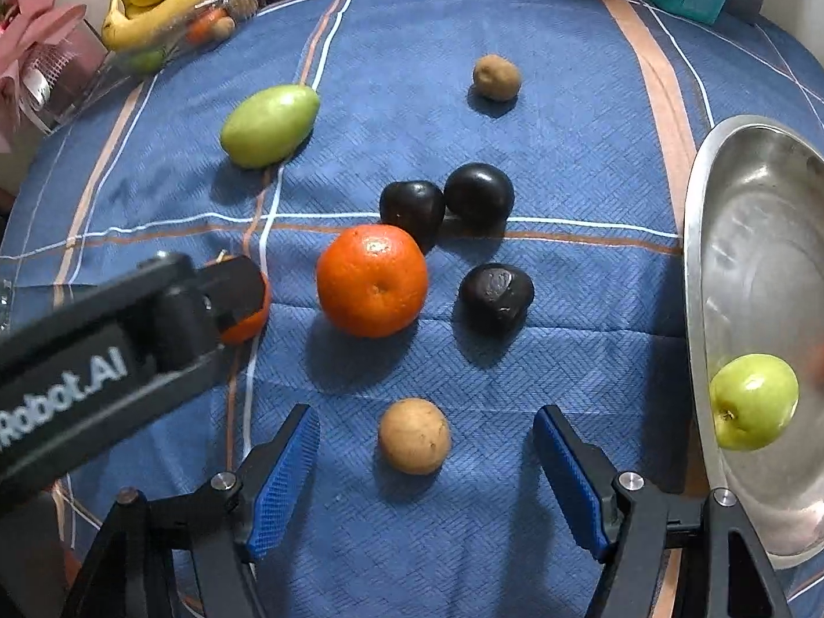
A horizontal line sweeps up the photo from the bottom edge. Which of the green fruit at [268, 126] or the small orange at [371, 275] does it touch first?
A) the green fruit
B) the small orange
B
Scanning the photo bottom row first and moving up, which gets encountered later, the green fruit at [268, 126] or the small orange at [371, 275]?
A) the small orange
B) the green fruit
B
